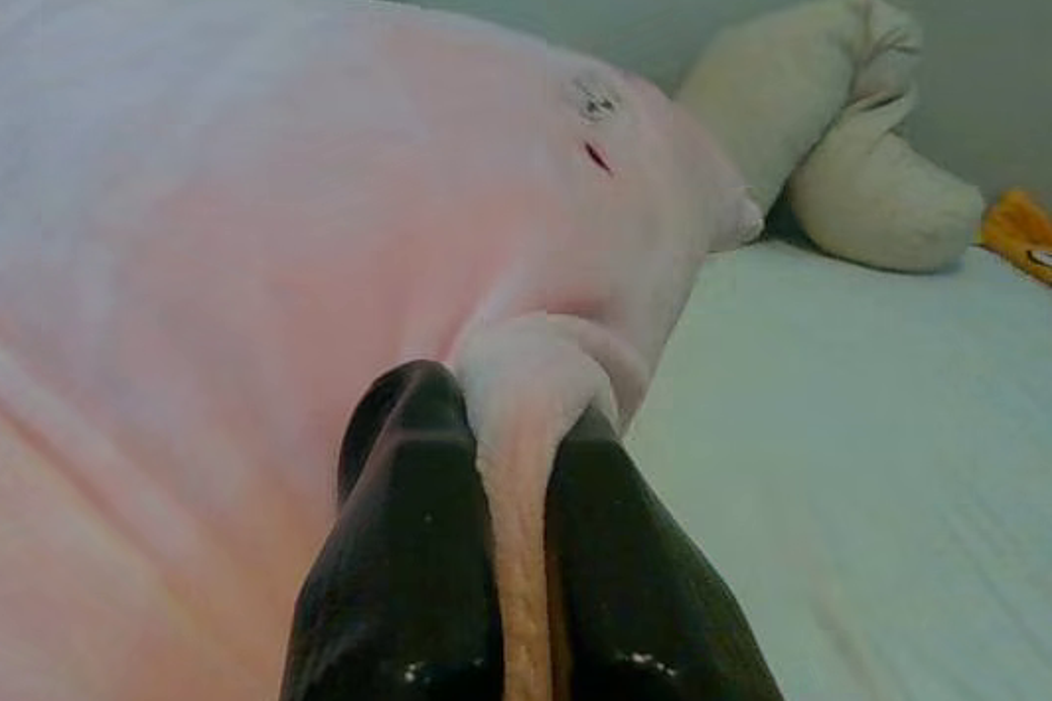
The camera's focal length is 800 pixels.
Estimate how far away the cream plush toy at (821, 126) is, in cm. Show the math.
Physical size ≈ 30.9 cm
Edge pixels: (780, 13), (873, 265)
Size in the image = sqrt((873 - 780)^2 + (265 - 13)^2) = 269 px
Distance = focal length * physical size / size in the image = 800 * 30.9 / 269 = 91.9 cm
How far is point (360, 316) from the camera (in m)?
0.125
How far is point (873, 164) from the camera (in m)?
0.892
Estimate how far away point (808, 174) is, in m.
0.930
